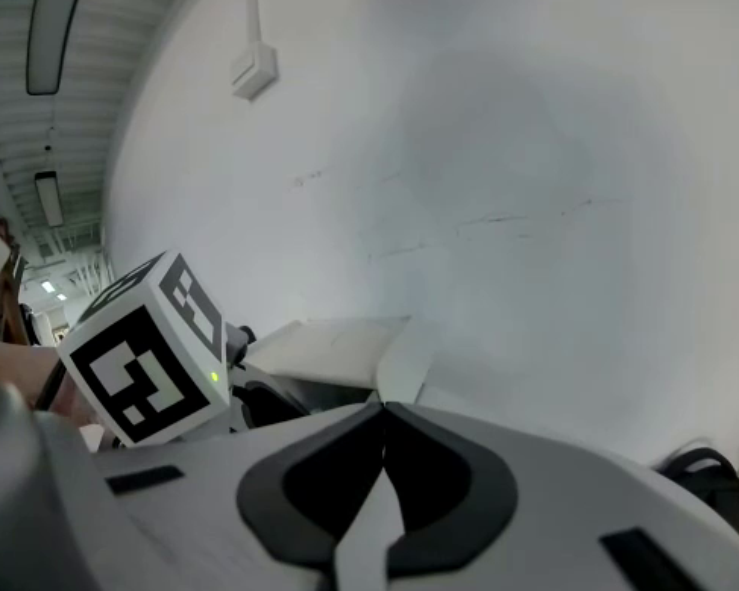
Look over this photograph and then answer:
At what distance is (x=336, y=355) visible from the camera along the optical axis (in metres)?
0.259

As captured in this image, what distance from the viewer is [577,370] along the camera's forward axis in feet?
0.794

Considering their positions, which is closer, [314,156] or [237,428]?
[237,428]

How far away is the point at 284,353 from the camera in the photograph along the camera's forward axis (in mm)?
302

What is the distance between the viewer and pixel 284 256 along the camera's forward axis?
0.414 m

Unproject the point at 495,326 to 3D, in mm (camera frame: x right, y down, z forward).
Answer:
(169, 43, 282)

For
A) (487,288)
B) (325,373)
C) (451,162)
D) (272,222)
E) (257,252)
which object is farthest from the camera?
(257,252)

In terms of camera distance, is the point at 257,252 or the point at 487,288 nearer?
the point at 487,288

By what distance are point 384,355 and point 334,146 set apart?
304mm

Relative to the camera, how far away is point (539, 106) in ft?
0.579

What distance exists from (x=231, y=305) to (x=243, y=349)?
49.3 centimetres

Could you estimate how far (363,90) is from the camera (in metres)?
0.259

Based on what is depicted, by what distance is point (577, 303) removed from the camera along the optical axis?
0.736 ft

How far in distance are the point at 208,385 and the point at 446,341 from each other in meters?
0.298

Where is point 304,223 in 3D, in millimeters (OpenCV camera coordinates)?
(-111, -121, 371)

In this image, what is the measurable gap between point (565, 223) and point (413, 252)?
19.5cm

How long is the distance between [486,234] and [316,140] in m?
0.291

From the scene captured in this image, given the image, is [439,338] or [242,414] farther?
[439,338]

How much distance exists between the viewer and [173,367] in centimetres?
7.9

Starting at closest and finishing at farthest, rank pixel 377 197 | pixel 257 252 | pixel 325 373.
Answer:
pixel 325 373, pixel 377 197, pixel 257 252

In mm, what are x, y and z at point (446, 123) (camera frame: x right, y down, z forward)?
(94, -213, 232)

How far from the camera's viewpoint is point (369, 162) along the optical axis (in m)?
0.291

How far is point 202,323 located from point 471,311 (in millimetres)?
291
